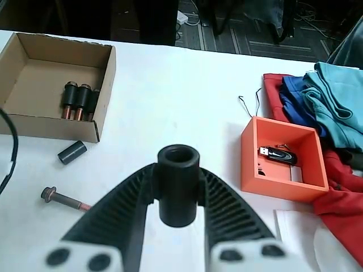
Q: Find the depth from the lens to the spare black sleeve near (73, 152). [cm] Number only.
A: 33.7
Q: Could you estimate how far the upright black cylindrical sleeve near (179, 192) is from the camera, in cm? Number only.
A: 12.3
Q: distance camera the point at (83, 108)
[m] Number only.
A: 0.378
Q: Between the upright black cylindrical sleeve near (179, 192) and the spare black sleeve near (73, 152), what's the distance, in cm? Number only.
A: 25.9
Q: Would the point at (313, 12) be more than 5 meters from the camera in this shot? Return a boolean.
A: False
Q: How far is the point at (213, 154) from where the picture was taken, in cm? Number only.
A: 38.9
